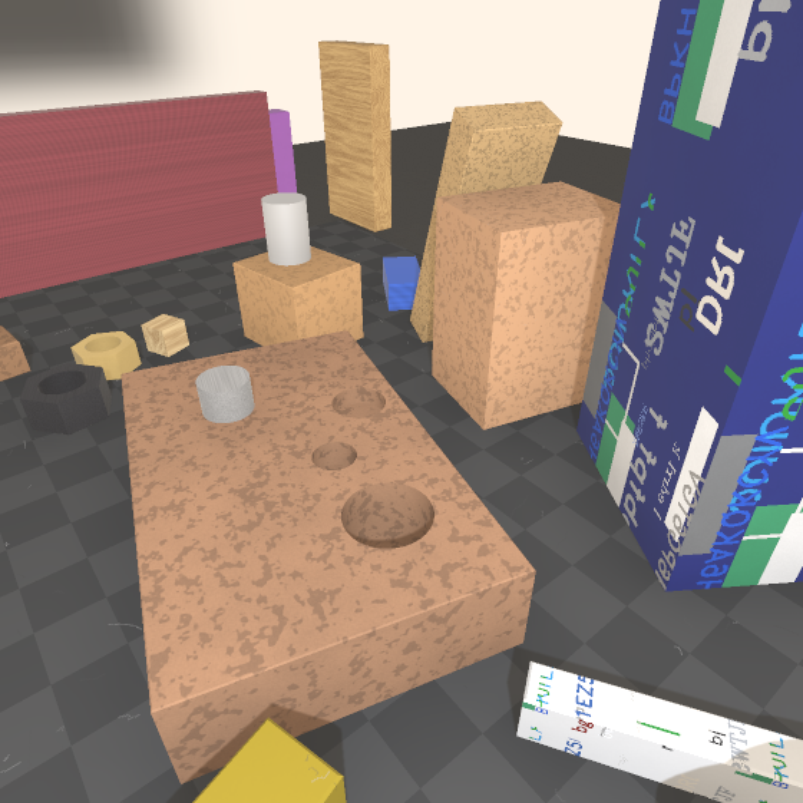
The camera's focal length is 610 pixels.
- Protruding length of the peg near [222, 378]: 16 millimeters
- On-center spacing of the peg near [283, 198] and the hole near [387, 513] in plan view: 232 millimeters
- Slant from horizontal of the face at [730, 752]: 0°
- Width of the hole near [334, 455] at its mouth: 18 millimeters
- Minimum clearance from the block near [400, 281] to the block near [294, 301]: 43 millimeters
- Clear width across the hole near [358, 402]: 25 millimeters
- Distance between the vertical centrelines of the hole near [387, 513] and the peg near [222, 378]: 100 millimeters
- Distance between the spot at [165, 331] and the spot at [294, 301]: 93 millimeters
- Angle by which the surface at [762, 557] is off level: 90°
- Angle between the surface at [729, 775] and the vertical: 0°
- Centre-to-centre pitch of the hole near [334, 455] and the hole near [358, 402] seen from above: 40 millimeters
